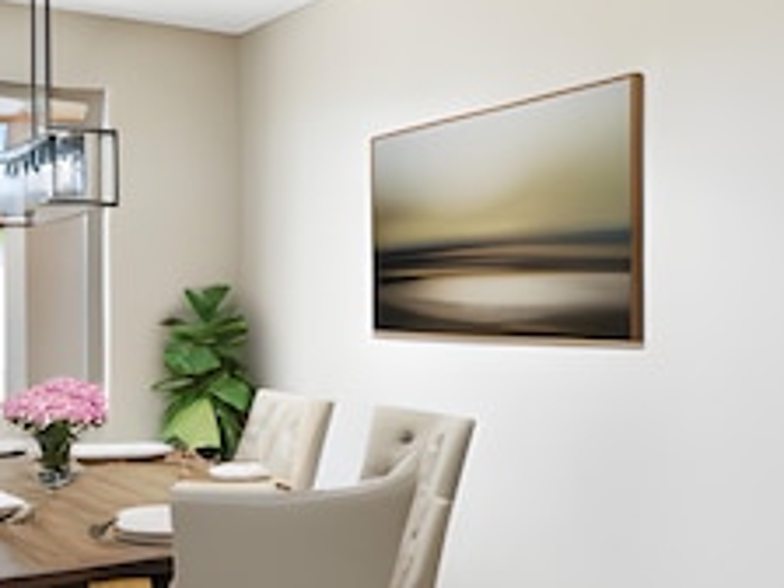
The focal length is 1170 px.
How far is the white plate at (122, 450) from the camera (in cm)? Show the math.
Edge pixels: (71, 452), (171, 450)
Physical size: about 35.0 cm
Size in the image = sqrt((171 - 71)^2 + (452 - 450)^2) = 100 px
Distance = focal length * physical size / size in the image = 1170 * 35.0 / 100 = 409.5 cm
